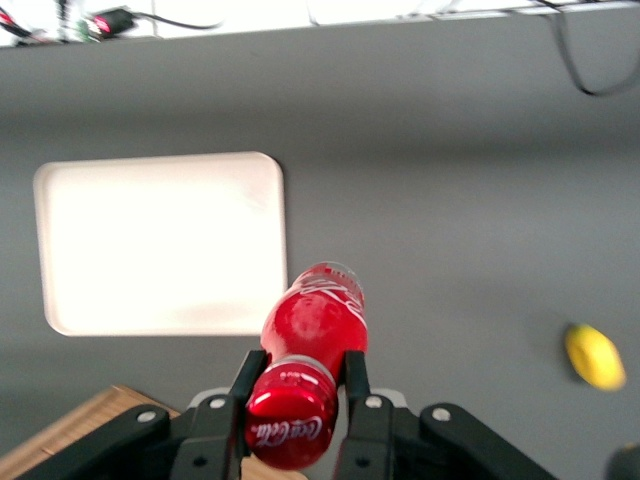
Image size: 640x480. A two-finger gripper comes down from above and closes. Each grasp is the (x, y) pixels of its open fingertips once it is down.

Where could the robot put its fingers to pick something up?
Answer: [[563, 366], [616, 342]]

